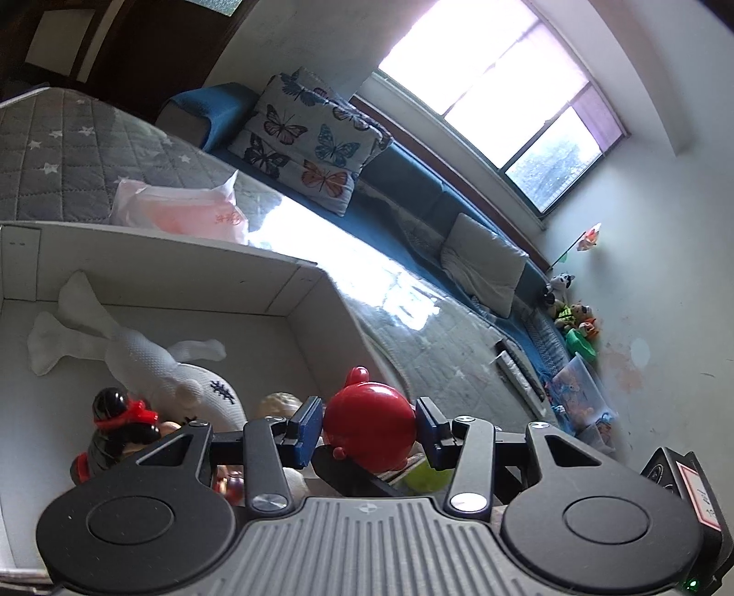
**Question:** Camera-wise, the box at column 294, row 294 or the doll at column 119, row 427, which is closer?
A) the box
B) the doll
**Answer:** B)

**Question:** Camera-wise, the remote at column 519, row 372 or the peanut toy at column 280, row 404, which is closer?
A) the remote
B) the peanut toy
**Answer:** B)

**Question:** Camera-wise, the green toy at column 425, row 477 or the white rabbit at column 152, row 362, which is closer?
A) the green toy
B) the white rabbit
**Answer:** B)

